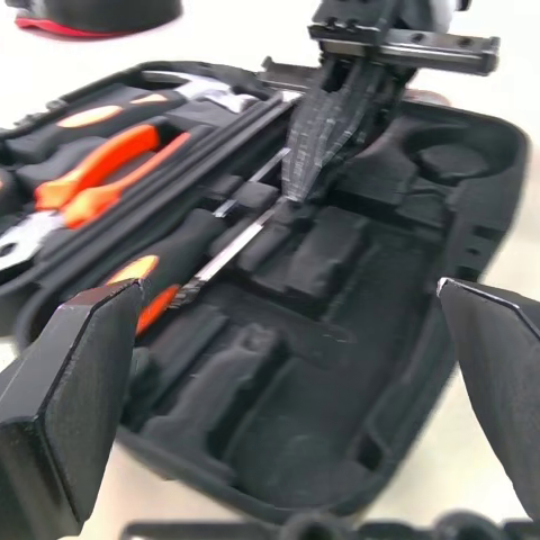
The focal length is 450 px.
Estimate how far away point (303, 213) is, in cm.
20.4
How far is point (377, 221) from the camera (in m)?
0.219
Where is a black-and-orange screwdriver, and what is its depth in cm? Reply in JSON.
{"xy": [168, 264], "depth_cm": 18.9}
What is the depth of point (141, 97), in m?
0.314
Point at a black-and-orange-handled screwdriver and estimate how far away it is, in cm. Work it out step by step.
Position in the image: (102, 120)
Opposite edges: (8, 141), (230, 86)
Apparent span = sqrt((230 - 8)^2 + (141 - 86)^2) = 229 px
Physical span ≈ 15.0 cm
Depth = focal length * physical span / apparent span = 450 * 15.0 / 229 = 29.5 cm
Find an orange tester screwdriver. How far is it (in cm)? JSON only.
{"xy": [70, 201], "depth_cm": 22.1}
